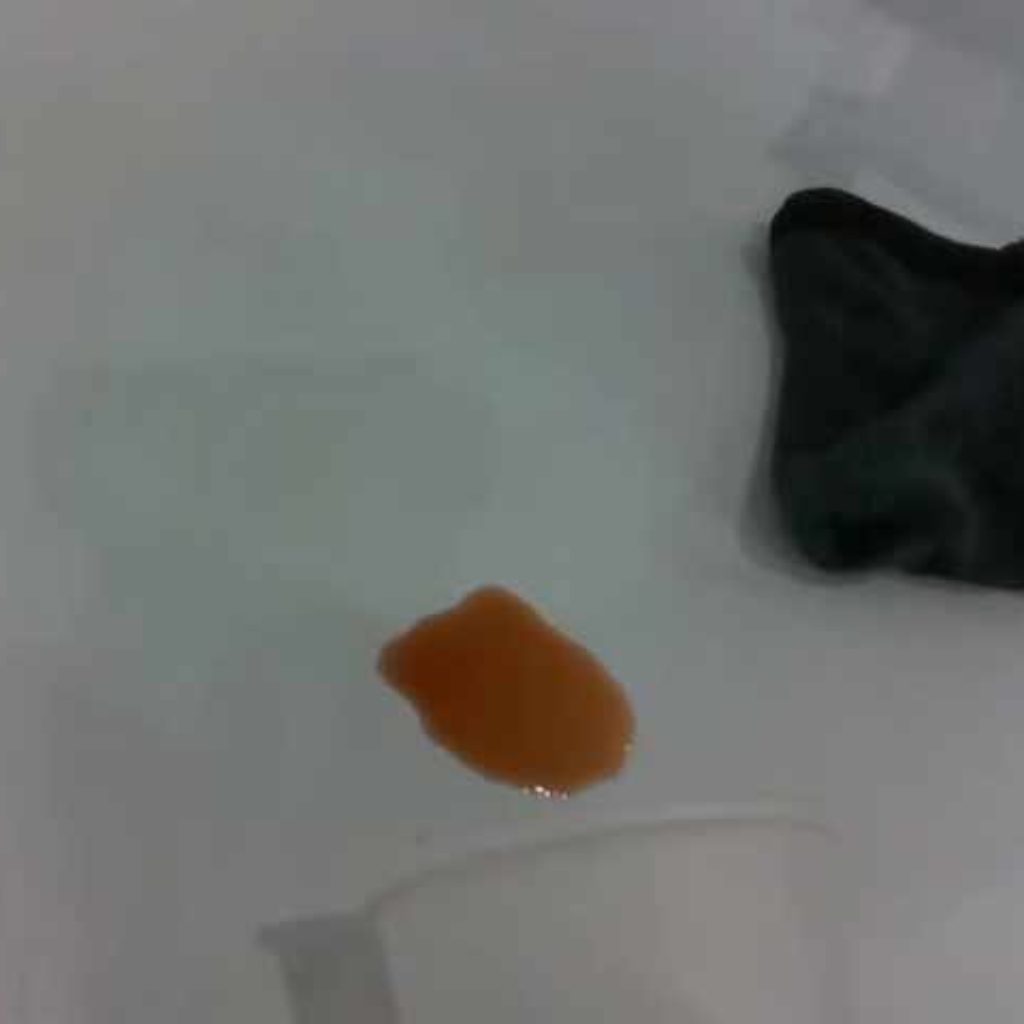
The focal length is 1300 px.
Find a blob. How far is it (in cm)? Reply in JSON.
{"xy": [508, 690], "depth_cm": 26.0}
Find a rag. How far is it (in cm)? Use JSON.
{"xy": [903, 417], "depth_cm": 28.8}
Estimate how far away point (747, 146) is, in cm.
38.2
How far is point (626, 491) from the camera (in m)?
0.297
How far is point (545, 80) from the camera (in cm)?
38.5
